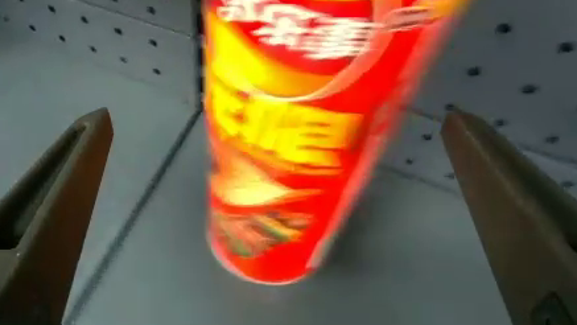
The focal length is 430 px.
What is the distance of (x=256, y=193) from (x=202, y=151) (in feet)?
0.403

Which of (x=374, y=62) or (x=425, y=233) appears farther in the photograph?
(x=425, y=233)

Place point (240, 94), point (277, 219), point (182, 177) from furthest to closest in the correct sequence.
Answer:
point (182, 177), point (277, 219), point (240, 94)

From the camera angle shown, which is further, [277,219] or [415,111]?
[415,111]

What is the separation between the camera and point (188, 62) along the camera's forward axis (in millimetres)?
268

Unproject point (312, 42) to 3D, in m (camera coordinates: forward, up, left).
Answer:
(0.097, 0.026, -0.005)

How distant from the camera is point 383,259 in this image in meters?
0.248

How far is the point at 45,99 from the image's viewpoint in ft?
0.893

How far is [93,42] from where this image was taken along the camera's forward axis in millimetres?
282

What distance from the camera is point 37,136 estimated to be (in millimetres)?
255

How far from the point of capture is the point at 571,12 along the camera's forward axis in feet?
0.607

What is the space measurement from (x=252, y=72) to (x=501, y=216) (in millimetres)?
66

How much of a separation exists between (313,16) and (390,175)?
0.203m

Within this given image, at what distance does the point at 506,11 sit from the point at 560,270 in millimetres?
144

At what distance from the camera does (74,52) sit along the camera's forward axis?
0.294 meters

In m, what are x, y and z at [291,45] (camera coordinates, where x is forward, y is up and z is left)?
(0.099, 0.027, -0.001)

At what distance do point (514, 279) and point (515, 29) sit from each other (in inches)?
5.38

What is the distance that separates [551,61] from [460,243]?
0.110 metres

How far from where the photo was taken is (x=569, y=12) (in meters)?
0.185

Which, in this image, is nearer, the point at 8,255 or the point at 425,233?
the point at 8,255

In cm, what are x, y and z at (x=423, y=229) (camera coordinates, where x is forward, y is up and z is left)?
(26.4, -3.8, -7.7)

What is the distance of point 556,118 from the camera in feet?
0.727

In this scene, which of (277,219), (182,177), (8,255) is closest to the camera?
(8,255)
